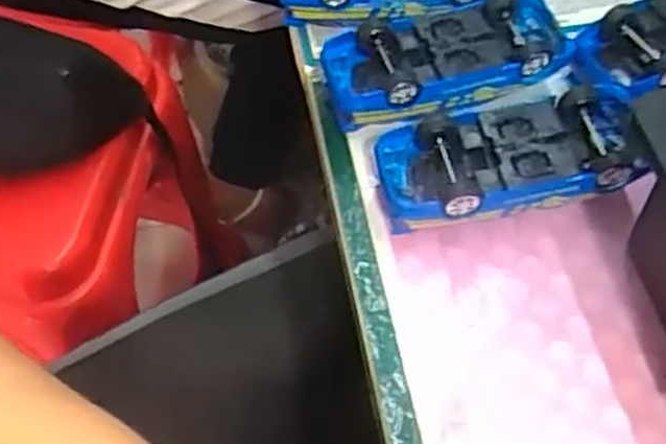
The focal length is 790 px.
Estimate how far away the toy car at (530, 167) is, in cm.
40.2
